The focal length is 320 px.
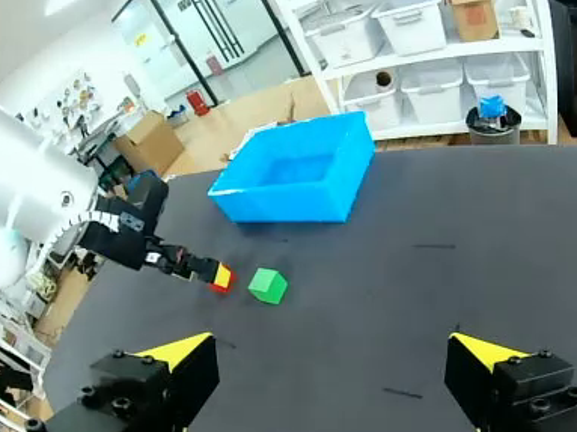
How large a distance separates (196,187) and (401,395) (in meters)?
0.628

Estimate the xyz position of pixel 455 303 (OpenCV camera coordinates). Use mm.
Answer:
(153, 82, 258)

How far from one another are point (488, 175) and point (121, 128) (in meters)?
4.021

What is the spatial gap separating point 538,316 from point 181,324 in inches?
17.38

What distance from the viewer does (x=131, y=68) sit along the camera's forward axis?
4.301m

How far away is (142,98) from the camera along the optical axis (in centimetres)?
443.9

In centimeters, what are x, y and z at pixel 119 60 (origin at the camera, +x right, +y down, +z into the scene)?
(-278.9, -243.2, 413.1)

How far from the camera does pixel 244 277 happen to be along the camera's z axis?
1.412ft

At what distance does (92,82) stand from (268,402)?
521.5cm

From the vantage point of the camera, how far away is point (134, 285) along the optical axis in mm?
574

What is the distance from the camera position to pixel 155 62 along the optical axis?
421.3 centimetres

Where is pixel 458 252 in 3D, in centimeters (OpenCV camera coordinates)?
(17.4, 3.7, 29.4)

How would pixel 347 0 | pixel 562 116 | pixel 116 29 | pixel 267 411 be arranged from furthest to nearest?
1. pixel 116 29
2. pixel 347 0
3. pixel 562 116
4. pixel 267 411

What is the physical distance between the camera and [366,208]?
408 millimetres

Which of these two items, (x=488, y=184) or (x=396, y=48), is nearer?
(x=488, y=184)

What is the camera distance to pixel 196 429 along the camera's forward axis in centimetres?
29.5

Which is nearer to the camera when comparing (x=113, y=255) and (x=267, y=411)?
(x=267, y=411)

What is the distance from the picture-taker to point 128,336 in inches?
18.59

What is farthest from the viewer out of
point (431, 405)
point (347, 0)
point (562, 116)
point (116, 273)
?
point (347, 0)

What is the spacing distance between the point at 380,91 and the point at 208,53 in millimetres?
3228

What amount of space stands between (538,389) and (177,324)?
18.18 inches

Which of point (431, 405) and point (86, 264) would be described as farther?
point (86, 264)

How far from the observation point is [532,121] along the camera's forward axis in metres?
1.108
